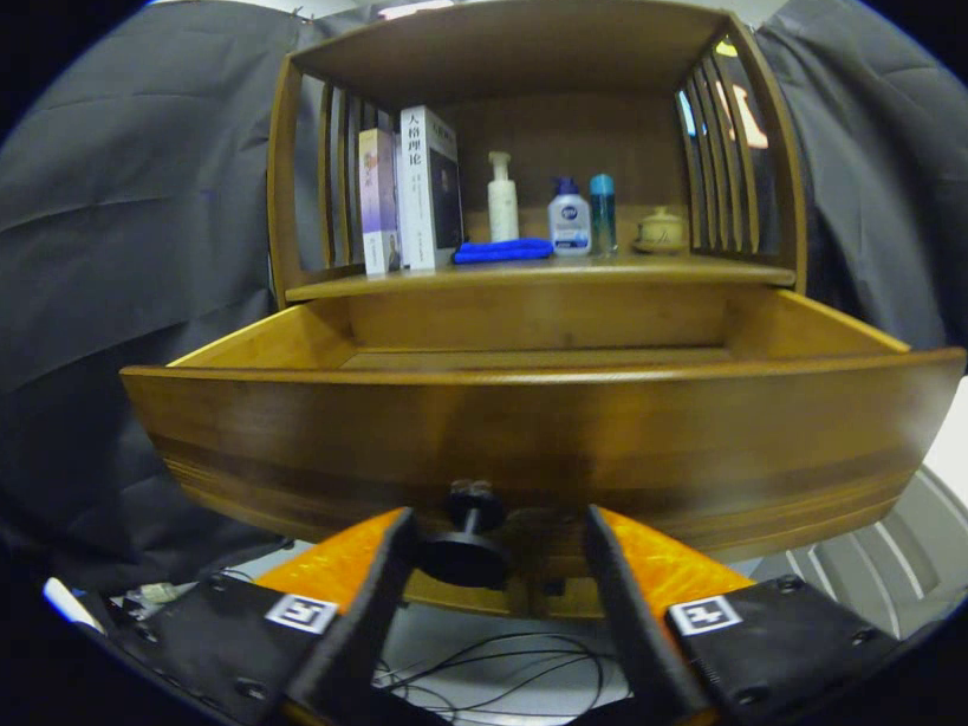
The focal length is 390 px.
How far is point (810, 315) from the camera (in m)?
0.23
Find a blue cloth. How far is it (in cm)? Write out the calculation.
Position in the image: (502, 251)
Edges: (452, 254), (554, 247)
Apparent size = sqrt((554 - 452)^2 + (254 - 247)^2) = 102 px
Actual size ≈ 13.8 cm
Depth = focal length * actual size / apparent size = 390 * 13.8 / 102 = 52.8 cm
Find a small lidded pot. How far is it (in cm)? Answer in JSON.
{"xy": [660, 231], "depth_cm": 51.3}
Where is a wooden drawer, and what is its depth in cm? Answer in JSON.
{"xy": [550, 441], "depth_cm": 14.6}
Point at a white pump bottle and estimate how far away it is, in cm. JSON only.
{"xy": [502, 199], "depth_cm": 53.3}
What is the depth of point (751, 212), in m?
0.35
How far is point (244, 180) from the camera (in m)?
0.70
